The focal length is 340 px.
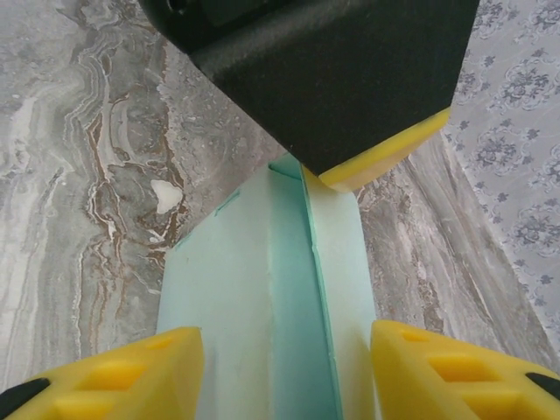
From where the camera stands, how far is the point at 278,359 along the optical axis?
0.087 meters

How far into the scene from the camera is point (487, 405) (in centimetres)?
5.8

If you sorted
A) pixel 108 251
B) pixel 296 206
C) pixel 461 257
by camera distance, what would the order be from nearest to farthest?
1. pixel 296 206
2. pixel 108 251
3. pixel 461 257

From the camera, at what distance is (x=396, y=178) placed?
1.161 feet

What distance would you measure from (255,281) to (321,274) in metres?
0.022

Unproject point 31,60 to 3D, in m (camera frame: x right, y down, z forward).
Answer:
(-0.138, -0.083, 0.187)

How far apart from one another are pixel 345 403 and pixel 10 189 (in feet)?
0.555

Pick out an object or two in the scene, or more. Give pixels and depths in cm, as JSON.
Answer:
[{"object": "paper box", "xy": [254, 297], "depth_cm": 10.1}]

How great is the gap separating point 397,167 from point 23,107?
0.320 meters

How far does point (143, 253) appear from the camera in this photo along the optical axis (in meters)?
0.179

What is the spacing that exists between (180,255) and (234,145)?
0.105 m

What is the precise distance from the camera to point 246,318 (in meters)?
0.102

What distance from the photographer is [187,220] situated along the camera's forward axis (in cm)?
20.1

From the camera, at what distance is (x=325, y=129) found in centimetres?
7.3

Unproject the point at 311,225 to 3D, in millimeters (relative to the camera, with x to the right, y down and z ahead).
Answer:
(9, 4, 100)

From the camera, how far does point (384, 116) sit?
76 millimetres

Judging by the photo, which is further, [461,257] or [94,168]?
[461,257]

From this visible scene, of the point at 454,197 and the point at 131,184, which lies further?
the point at 454,197
